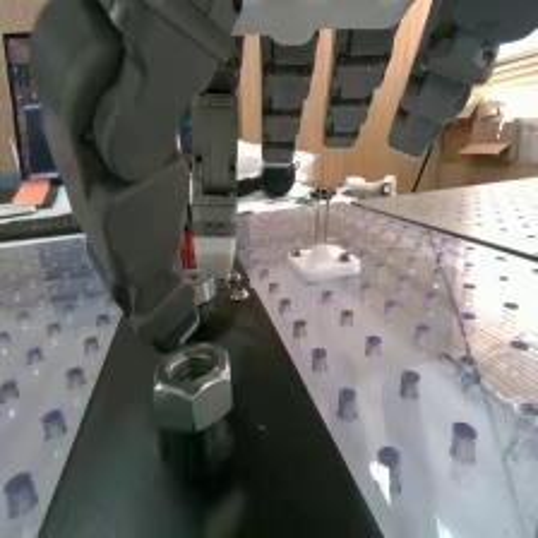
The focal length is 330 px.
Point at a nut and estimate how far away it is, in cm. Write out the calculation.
Location: (193, 385)
Endpoints: (154, 389), (231, 389)
Apparent size = 231 − 154 = 77 px
Real size ≈ 1.8 cm
Depth = focal length × real size / apparent size = 330 × 1.8 / 77 = 7.7 cm
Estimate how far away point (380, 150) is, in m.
2.82
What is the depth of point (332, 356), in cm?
13.4
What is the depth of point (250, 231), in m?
0.34
